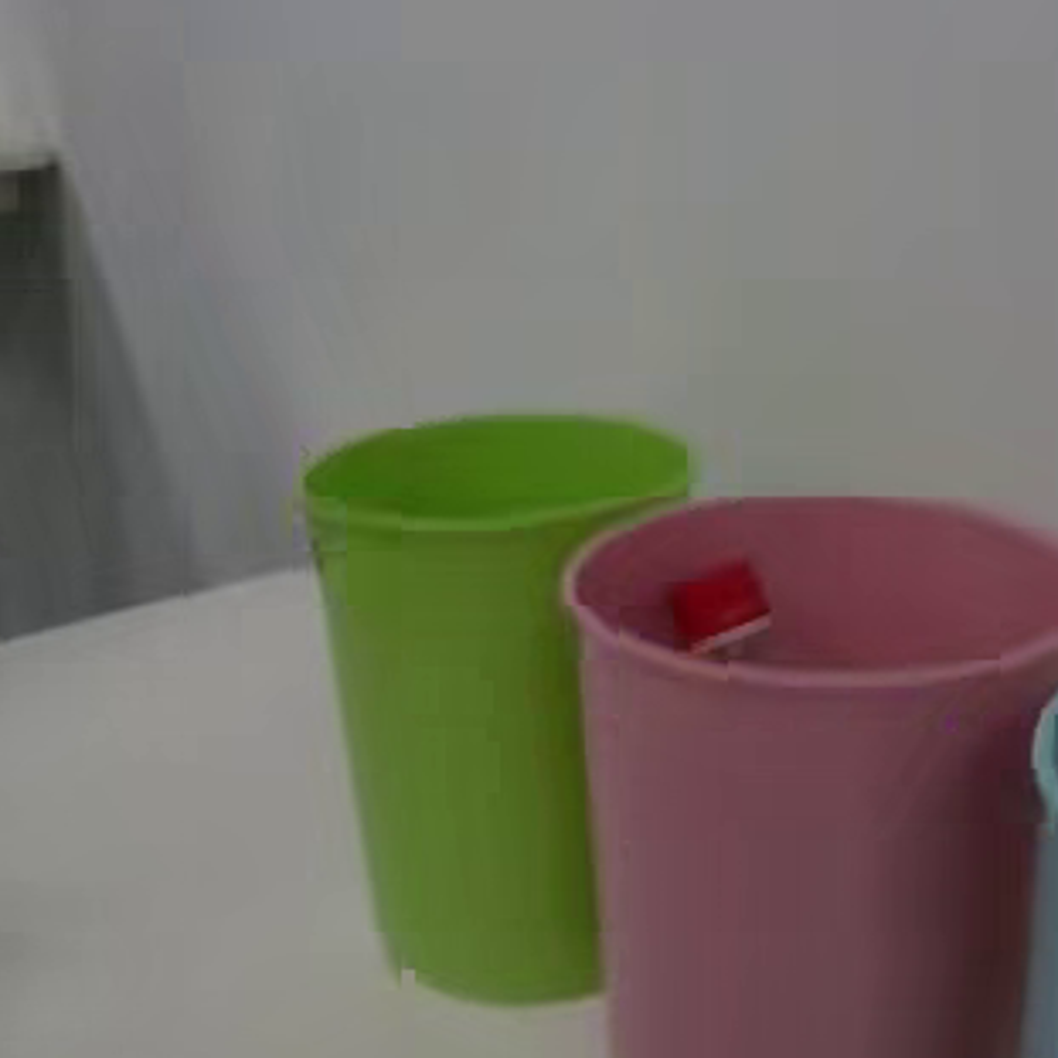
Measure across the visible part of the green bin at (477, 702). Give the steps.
Actual size ≈ 26.6 cm
Opposite edges: (498, 416), (498, 1005)
Size in pixels = 1005 - 416 = 589 px
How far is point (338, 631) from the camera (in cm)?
55.1
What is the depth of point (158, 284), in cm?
133.0
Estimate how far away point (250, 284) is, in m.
1.123
